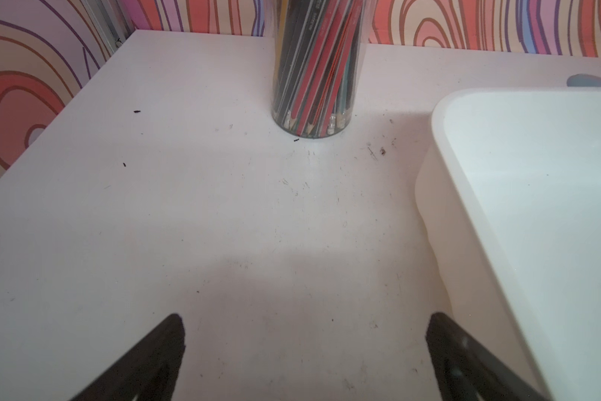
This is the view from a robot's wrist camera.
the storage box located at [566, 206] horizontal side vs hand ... right
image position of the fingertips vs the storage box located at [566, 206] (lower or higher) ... lower
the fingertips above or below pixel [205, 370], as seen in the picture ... above
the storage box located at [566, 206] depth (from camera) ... 0.197 metres
